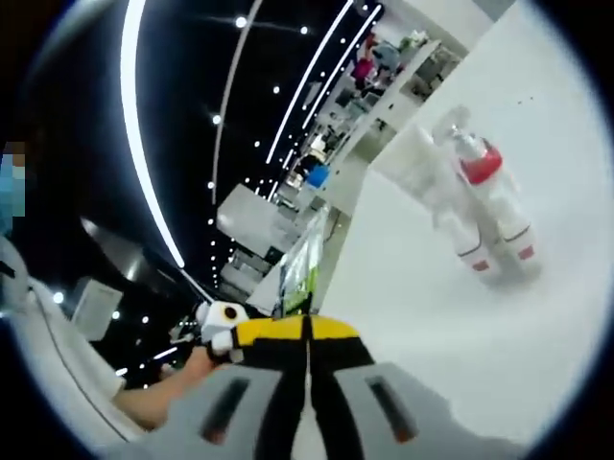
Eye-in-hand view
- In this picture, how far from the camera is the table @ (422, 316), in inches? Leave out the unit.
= 8.8
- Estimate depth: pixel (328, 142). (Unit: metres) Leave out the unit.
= 5.421
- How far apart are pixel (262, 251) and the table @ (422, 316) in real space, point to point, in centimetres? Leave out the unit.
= 483.2
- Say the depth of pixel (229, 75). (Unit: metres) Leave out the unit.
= 2.027
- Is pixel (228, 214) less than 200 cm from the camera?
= no
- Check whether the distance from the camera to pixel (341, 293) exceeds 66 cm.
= no
